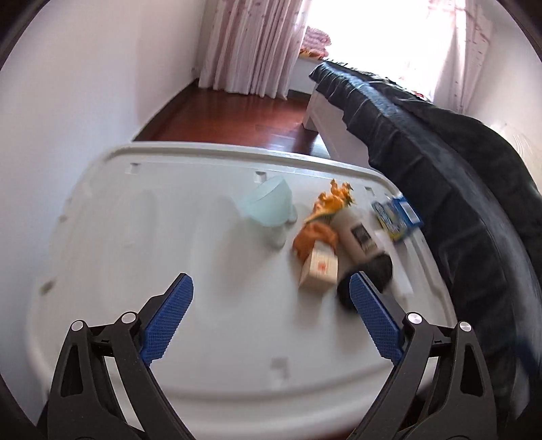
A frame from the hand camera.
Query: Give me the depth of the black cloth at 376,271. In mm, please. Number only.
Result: 213
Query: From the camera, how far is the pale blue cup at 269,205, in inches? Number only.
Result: 9.4
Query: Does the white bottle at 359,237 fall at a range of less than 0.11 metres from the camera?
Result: no
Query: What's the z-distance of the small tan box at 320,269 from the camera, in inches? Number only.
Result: 8.6
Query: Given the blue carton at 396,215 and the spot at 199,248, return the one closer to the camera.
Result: spot at 199,248
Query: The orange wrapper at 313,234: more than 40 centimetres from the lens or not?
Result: no
